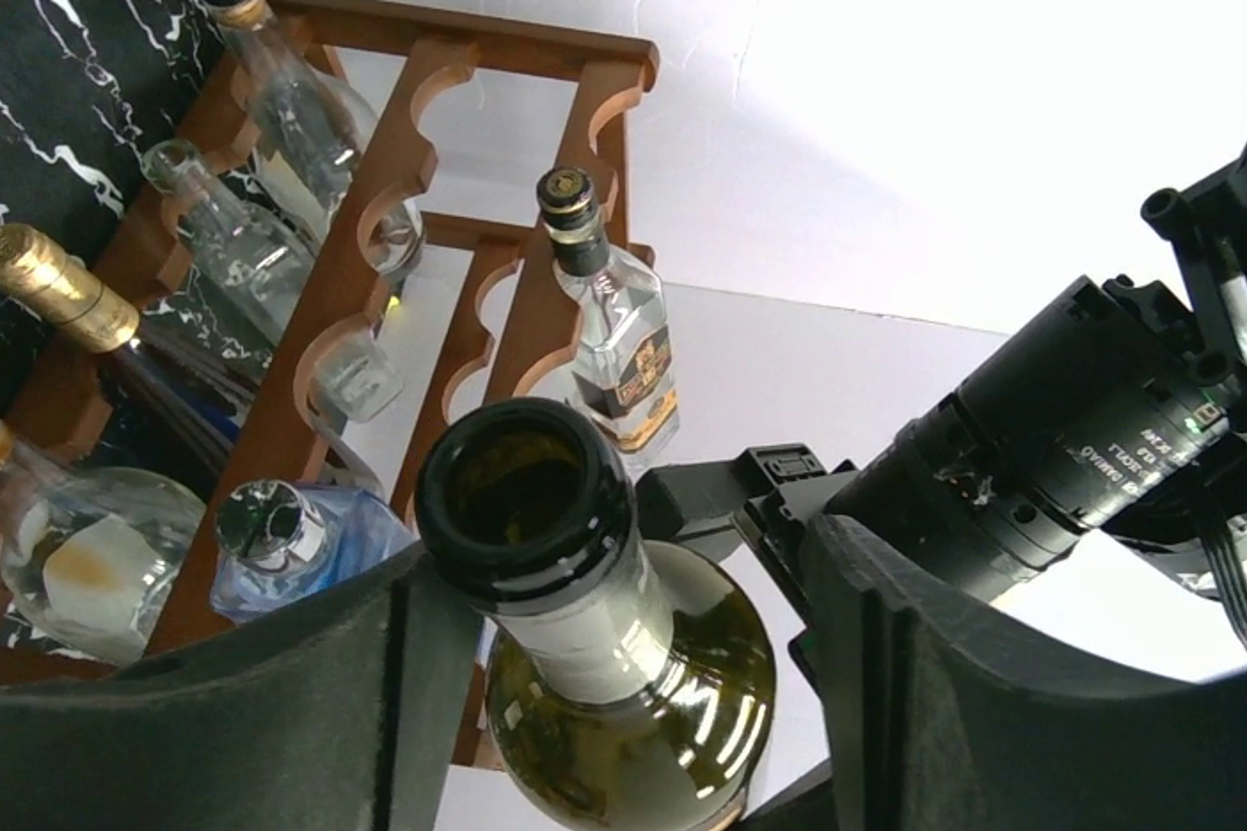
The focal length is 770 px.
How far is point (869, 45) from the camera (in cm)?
53.4
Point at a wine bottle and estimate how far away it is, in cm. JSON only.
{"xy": [530, 506], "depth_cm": 12.1}
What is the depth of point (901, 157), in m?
0.621
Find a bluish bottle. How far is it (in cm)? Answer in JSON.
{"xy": [299, 542], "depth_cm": 30.6}
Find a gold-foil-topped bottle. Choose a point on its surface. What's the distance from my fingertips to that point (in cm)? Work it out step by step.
Where the fingertips would meet: at (648, 525), depth ≈ 14.9 cm
Gold-foil-topped bottle: at (50, 284), depth ≈ 33.5 cm
Ahead = object depth − fingertip depth = 33.5 − 14.9 = 18.6 cm
Right of the fingertips ≈ -27.3 cm
Down from the fingertips ≈ -8.3 cm
Straight-line distance = √(ahead² + right² + down²) = √(18.6² + (-27.3)² + (-8.3)²) = 34.1 cm
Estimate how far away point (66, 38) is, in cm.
37.0
